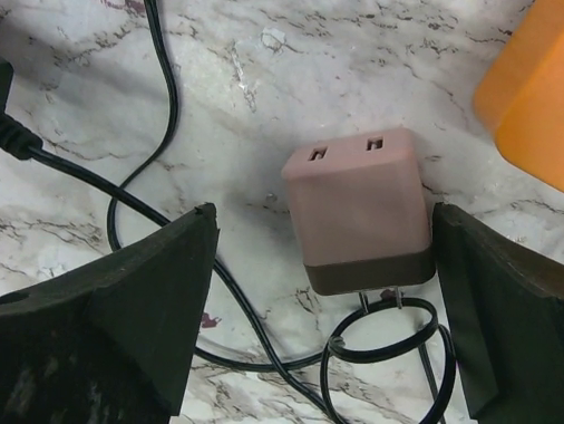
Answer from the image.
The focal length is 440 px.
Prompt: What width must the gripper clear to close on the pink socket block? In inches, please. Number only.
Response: 1.5

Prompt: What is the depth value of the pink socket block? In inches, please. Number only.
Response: 4.9

